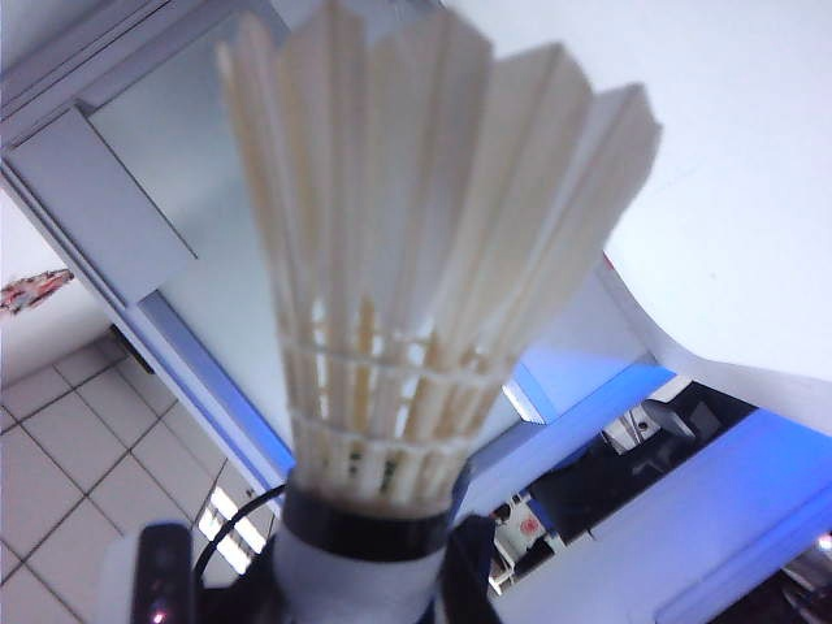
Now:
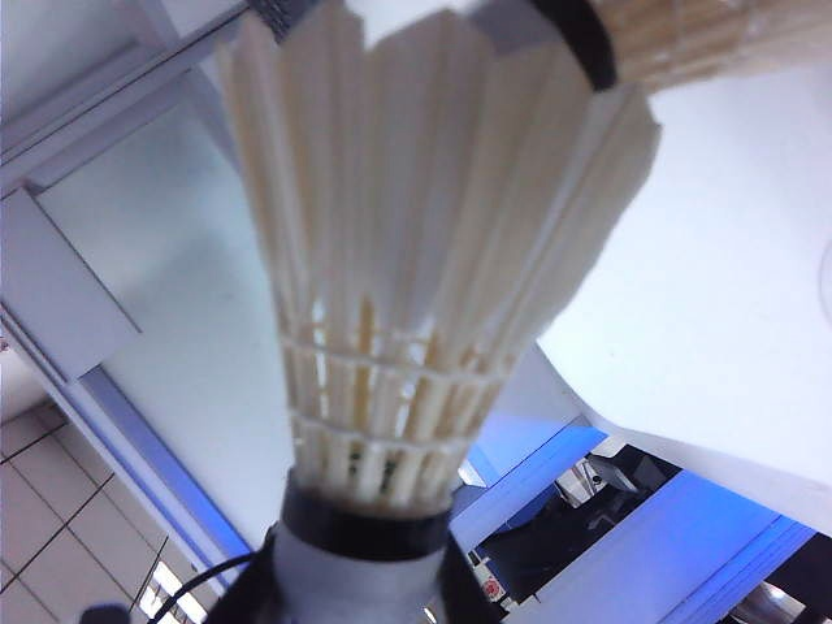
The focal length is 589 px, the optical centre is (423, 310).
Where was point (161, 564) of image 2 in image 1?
[218, 489]
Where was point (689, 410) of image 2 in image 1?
[806, 338]
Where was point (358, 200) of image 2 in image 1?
moved
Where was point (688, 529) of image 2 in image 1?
[755, 474]
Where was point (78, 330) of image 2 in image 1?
[136, 256]
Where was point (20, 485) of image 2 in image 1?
[86, 413]
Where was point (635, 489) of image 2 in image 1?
[691, 434]
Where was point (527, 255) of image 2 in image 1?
moved
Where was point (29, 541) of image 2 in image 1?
[96, 465]
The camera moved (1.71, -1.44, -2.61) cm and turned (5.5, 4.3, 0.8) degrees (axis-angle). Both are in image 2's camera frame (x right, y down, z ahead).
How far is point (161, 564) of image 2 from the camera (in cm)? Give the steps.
In image 1: (218, 489)
Lens distortion: small
Without the rotation = (218, 489) rotated by (-5.5, -4.3, -0.8) degrees = (162, 563)
Shift in x = 162 − 161 = 1 px, too small to triangulate
Estimated depth ≈ 338.4 cm
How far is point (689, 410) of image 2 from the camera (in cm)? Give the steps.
In image 1: (806, 338)
Lens distortion: small
Without the rotation = (806, 338) rotated by (-5.5, -4.3, -0.8) degrees = (750, 388)
Shift in x = 750 − 689 = 61 px
Pixels from centre = 750 − 423 = 327 px
Depth = (focal length × move right − pixels from centre × move ahead) / shift = (589 × 1.71 − 327 × (-2.61)) / 61 = (1007.19 − (-853.47)) / 61 = 1860.66 / 61 = 30.5 cm
